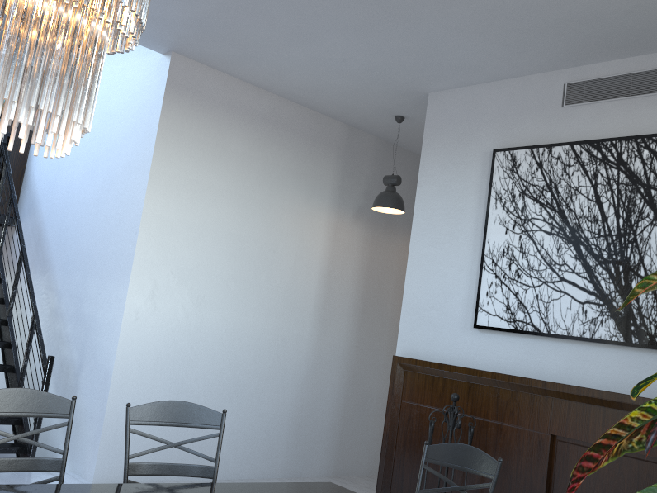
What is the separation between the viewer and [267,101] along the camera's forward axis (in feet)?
20.9

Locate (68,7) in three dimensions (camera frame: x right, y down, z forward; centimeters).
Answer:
(-69, -63, 189)

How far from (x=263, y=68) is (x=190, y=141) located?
83cm

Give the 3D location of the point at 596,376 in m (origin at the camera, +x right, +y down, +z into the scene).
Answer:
(1.60, 0.77, 4.47)

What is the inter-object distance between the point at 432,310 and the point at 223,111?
2367mm

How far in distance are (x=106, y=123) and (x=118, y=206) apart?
0.90 meters

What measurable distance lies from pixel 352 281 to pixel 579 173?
286 centimetres

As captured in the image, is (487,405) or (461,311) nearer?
(487,405)

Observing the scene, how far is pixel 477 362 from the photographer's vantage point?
5.08 m

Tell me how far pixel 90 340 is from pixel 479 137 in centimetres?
338

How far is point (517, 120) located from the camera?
17.0ft

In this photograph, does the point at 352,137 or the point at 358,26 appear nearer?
the point at 358,26

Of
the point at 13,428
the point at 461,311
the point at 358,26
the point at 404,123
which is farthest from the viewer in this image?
the point at 404,123

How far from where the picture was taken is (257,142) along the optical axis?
6.28 meters

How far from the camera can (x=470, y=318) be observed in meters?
5.18

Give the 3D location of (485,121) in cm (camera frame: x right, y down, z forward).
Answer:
(116, -92, 539)

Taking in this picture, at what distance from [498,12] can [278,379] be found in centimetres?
366

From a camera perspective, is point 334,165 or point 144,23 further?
point 334,165

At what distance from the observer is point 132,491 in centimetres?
248

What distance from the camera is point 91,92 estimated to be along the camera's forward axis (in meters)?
1.95

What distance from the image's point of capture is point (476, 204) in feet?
17.4

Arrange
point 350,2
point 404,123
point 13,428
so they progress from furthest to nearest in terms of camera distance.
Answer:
point 404,123 → point 13,428 → point 350,2

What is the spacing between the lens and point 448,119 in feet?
18.5
